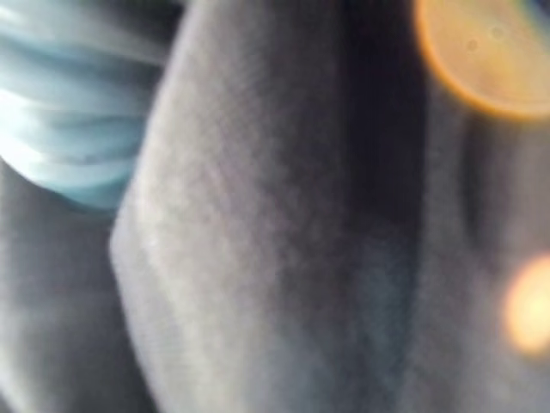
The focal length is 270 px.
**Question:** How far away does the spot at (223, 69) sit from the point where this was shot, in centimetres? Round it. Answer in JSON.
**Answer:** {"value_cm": 6}

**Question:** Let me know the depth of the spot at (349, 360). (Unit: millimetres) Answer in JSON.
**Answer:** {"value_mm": 69}

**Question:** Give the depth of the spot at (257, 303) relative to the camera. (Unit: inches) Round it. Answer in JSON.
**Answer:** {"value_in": 2}

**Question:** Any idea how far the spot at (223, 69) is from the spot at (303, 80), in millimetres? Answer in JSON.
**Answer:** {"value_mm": 18}

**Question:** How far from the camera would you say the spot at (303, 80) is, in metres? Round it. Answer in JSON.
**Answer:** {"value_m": 0.06}

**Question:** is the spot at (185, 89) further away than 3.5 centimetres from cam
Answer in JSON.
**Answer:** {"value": true}

